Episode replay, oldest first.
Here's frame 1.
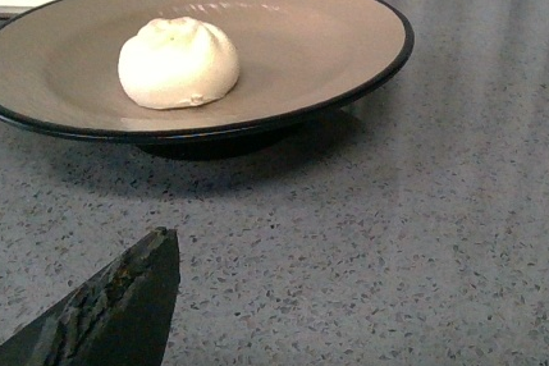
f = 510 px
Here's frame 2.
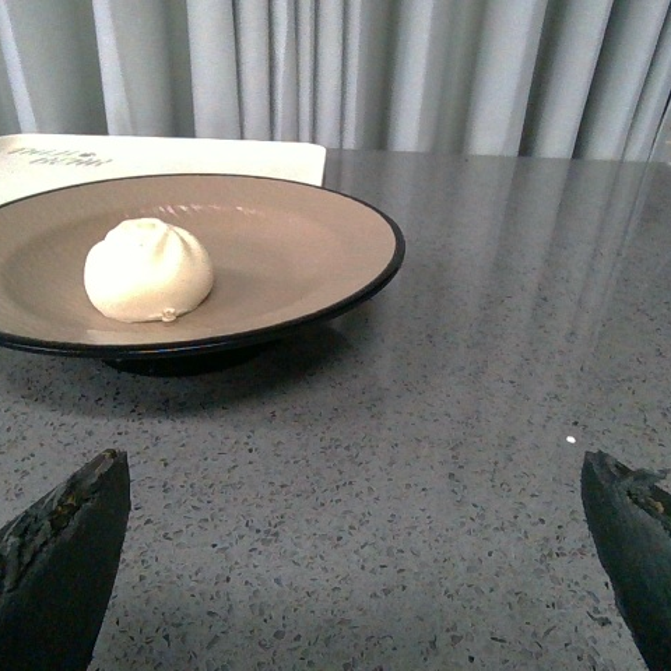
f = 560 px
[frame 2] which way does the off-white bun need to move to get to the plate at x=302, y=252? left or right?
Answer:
Right
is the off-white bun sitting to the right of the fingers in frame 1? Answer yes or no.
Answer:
No
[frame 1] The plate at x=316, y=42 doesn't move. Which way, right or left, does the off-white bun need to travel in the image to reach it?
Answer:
Right
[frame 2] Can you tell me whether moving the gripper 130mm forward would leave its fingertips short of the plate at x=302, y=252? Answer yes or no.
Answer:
Yes
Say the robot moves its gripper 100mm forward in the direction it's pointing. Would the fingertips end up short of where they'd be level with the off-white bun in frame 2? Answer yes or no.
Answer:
Yes
